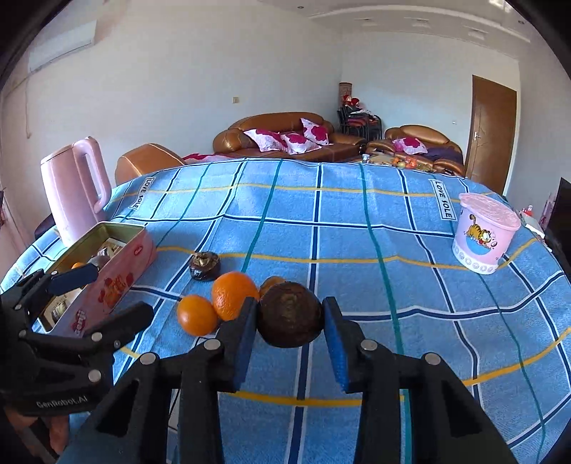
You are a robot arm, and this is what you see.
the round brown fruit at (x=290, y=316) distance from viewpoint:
107mm
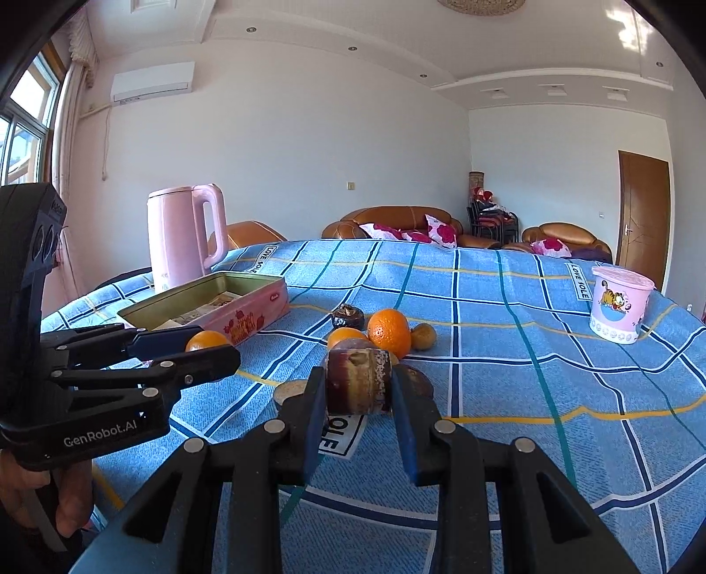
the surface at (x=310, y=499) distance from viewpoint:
115mm
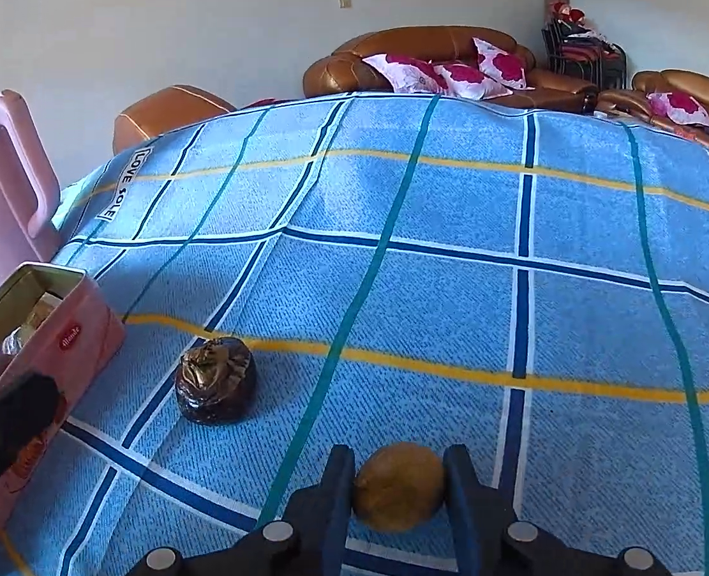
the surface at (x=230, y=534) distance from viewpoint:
112mm
